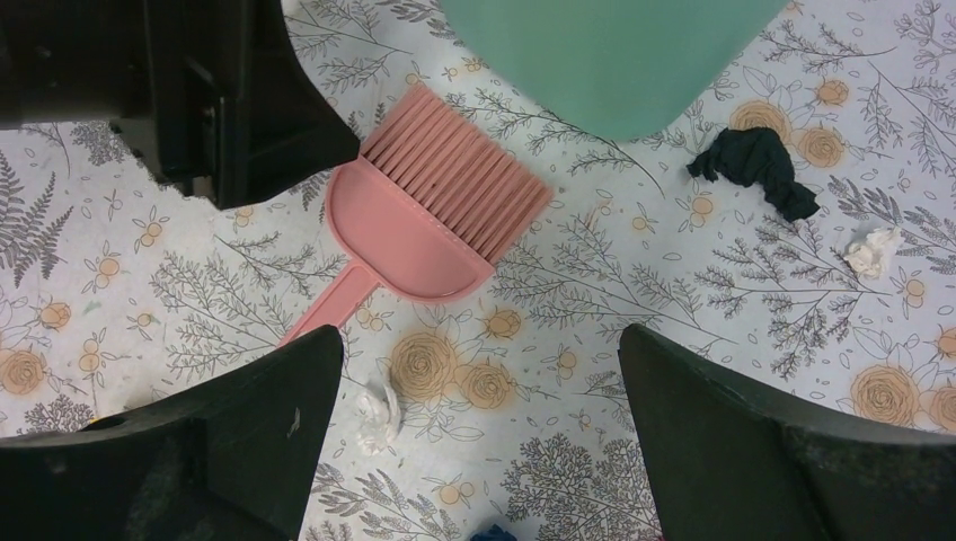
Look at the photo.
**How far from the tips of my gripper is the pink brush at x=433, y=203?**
175 mm.

